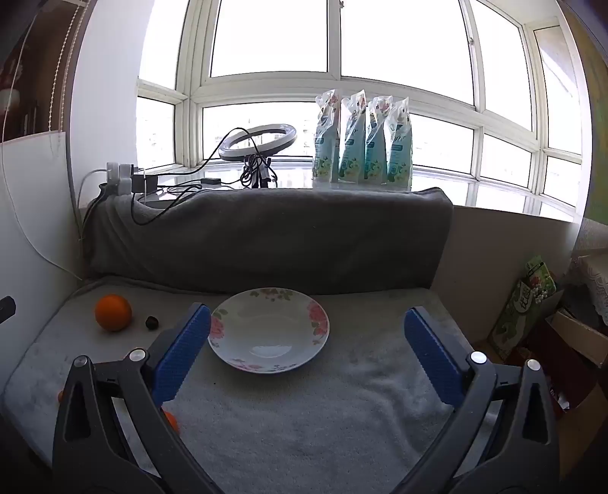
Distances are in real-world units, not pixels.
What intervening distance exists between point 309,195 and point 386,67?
105.6 cm

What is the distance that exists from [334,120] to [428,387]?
1.717ft

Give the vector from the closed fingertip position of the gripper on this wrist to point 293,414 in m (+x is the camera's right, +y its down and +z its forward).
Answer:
(-0.015, 0.162, 0.083)

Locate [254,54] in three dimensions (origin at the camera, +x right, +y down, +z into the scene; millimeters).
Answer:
(-252, -913, 868)

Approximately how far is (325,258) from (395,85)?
1055 mm

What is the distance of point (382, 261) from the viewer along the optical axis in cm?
41.7

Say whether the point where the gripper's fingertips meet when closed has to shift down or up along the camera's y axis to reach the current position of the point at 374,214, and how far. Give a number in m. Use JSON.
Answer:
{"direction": "up", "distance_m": 0.079}

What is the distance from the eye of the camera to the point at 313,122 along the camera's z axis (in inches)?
41.50

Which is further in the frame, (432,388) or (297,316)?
(297,316)

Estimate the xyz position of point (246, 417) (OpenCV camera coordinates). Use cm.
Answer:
(-6.8, 20.2, 20.4)

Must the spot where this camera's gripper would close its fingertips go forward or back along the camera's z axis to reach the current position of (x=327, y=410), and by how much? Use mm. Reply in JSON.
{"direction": "forward", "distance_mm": 88}

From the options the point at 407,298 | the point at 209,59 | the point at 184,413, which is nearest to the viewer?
the point at 184,413

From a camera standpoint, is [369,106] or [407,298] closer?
[407,298]

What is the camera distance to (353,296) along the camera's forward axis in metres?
0.433

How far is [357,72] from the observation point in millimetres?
924

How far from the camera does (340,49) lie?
2.804 feet

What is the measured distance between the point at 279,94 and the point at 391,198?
0.865 m

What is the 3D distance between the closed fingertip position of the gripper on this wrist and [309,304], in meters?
0.250

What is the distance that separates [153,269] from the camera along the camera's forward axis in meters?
0.403

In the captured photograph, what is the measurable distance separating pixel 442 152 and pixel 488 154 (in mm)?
371

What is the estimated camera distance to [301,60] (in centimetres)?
89.0

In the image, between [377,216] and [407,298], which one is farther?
[407,298]

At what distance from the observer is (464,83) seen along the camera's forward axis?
91.3 centimetres

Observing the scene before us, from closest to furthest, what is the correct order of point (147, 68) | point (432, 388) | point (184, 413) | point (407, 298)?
point (184, 413) < point (432, 388) < point (407, 298) < point (147, 68)

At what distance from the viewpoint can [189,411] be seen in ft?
0.645

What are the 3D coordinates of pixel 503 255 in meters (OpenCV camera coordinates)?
(0.500, 0.038, 0.436)

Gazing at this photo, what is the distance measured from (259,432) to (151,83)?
1024mm
